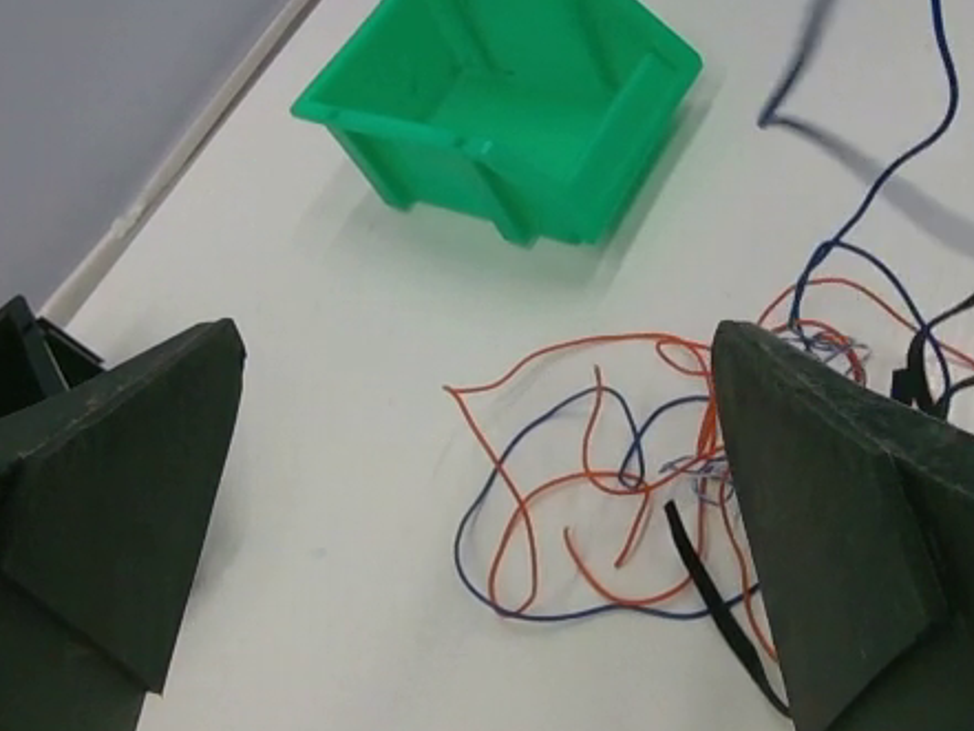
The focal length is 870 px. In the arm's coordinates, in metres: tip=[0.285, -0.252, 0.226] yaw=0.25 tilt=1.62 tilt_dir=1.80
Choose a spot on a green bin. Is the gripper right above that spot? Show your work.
Green bin: at (511, 98)
Spot straight below the gripper: (745, 668)
Offset right in the picture ≈ -0.079 m
Offset up in the picture ≈ 0.326 m
Picture right, in the arm's axes = (cos(yaw), sin(yaw)) = (cos(0.25), sin(0.25)) = (0.969, 0.247)
Picture up, in the arm's axes = (-sin(yaw), cos(yaw)) = (-0.247, 0.969)
Move = offset right * picture right + offset up * picture up = -0.079 * (0.969, 0.247) + 0.326 * (-0.247, 0.969) = (-0.157, 0.296) m
Goal = tip + move = (0.285, -0.252) + (-0.157, 0.296) = (0.128, 0.044) m
Distance to move = sqrt((-0.157)^2 + 0.296^2) = 0.335 m
Lined up (within 0.02 m)? 0.335 >= 0.02, so no
